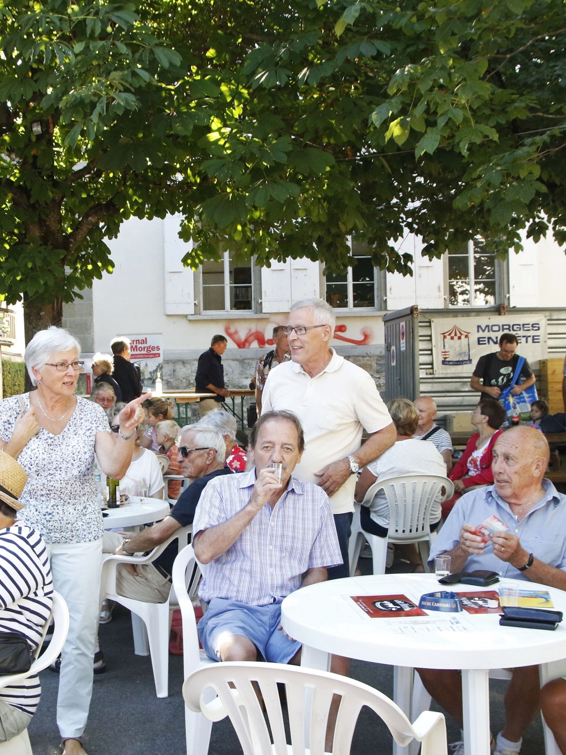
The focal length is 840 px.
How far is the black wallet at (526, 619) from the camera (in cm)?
260.0
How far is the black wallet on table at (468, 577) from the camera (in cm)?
310.4
